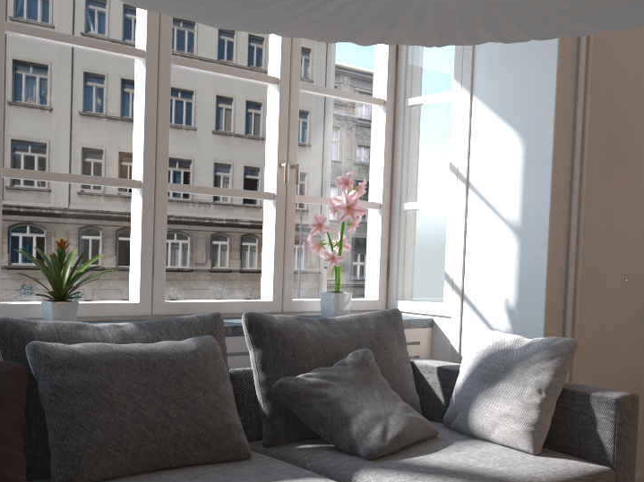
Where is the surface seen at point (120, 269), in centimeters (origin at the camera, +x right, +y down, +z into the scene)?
(-1317, 187, 5117)

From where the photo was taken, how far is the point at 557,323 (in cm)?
352

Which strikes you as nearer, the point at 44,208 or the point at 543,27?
the point at 543,27

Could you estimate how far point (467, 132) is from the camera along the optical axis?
3812 mm

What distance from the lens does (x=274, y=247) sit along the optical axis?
145 inches

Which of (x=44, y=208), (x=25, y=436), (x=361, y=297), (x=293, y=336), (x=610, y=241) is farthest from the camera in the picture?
(x=361, y=297)

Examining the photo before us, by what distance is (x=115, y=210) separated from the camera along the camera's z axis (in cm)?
5138

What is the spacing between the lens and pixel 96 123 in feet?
168

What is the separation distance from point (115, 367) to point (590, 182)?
2.35 metres

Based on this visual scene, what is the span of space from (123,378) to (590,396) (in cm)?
164

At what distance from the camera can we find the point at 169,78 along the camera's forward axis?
10.9 ft

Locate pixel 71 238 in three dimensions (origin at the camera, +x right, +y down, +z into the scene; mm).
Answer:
(-16286, -181, 50829)

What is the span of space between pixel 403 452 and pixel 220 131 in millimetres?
50868

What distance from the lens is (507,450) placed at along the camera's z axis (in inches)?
110

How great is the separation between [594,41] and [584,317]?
1.23m

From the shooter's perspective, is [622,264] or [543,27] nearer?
[543,27]

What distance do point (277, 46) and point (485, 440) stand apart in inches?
630

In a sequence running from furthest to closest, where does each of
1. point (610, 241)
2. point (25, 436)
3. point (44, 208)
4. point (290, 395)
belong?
1. point (44, 208)
2. point (610, 241)
3. point (290, 395)
4. point (25, 436)

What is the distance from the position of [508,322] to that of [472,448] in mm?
941

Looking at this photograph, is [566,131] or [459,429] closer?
[459,429]

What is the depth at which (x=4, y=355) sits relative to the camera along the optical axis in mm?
2300

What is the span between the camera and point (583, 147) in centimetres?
357

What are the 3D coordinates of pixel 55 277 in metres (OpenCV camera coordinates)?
(-0.95, 0.13, 2.78)
